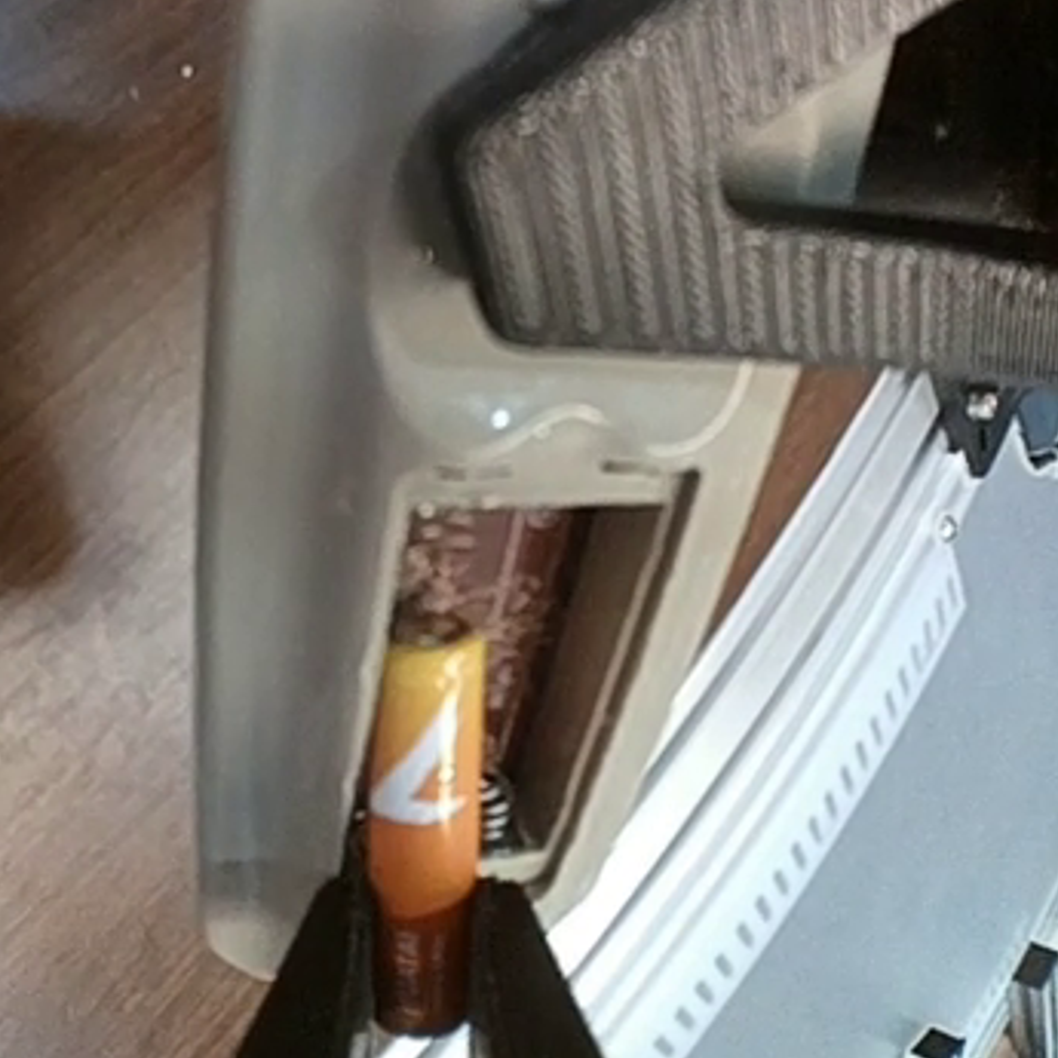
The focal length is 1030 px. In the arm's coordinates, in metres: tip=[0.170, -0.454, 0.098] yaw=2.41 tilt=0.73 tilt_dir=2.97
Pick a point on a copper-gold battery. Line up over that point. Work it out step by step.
Copper-gold battery: pixel (427, 774)
Spot straight below the gripper: (421, 925)
Offset right in the image ≈ -0.004 m
Offset up in the image ≈ 0.021 m
Image right, in the arm's axes = (cos(yaw), sin(yaw)) = (cos(2.41), sin(2.41)) = (-0.744, 0.668)
Image up, in the arm's axes = (-sin(yaw), cos(yaw)) = (-0.668, -0.744)
Move = offset right × image right + offset up × image up = -0.004 × (-0.744, 0.668) + 0.021 × (-0.668, -0.744) = (-0.011, -0.018) m
Goal = tip + move = (0.170, -0.454) + (-0.011, -0.018) = (0.159, -0.472) m
Distance to move = √((-0.011)² + (-0.018)²) = 0.021 m
Lined up before the move (within 0.02 m)? 0.021 ≥ 0.02, so no
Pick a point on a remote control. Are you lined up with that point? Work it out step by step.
Remote control: pixel (323, 237)
Spot straight below the gripper: (421, 925)
Offset right in the image ≈ -0.020 m
Offset up in the image ≈ 0.064 m
Image right, in the arm's axes = (cos(yaw), sin(yaw)) = (cos(2.41), sin(2.41)) = (-0.744, 0.668)
Image up, in the arm's axes = (-sin(yaw), cos(yaw)) = (-0.668, -0.744)
Move = offset right × image right + offset up × image up = -0.020 × (-0.744, 0.668) + 0.064 × (-0.668, -0.744) = (-0.028, -0.061) m
Goal = tip + move = (0.170, -0.454) + (-0.028, -0.061) = (0.142, -0.515) m
Distance to move = √((-0.028)² + (-0.061)²) = 0.067 m
Lined up (within 0.02 m)? 0.067 ≥ 0.02, so no
